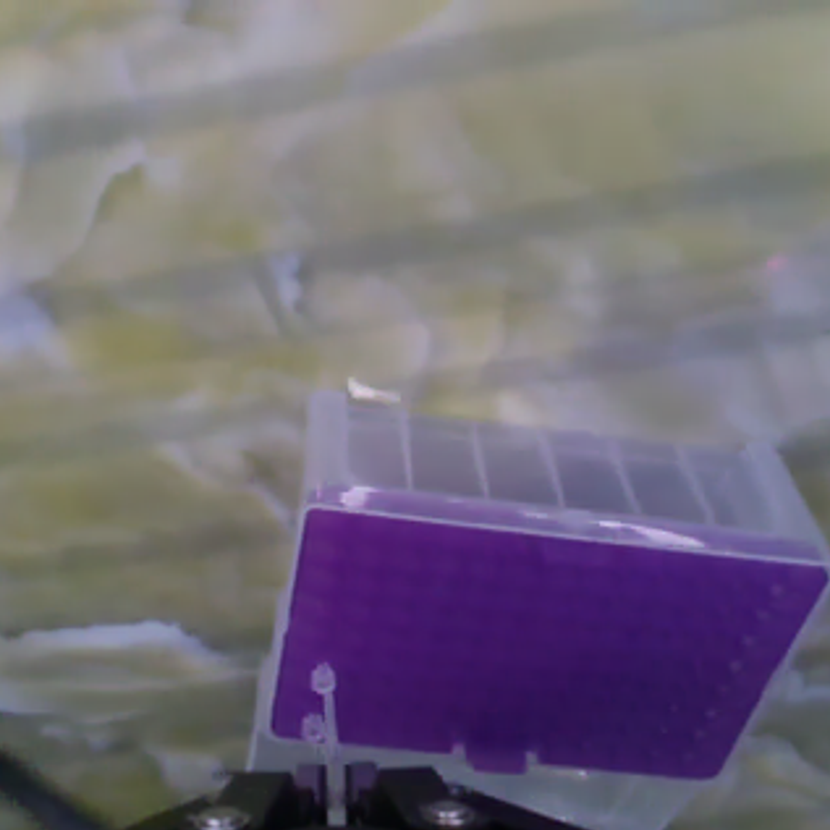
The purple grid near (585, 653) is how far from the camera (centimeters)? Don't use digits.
Twenty-eight centimetres.

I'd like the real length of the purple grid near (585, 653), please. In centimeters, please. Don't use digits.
Twelve centimetres.

